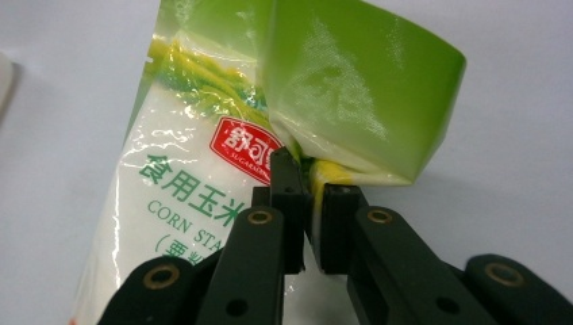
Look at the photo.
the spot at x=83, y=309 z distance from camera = 0.152 m
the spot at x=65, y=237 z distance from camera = 0.174 m
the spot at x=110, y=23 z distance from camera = 0.214 m
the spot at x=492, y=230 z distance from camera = 0.111 m
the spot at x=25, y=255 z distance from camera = 0.179 m
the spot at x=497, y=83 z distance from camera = 0.123 m
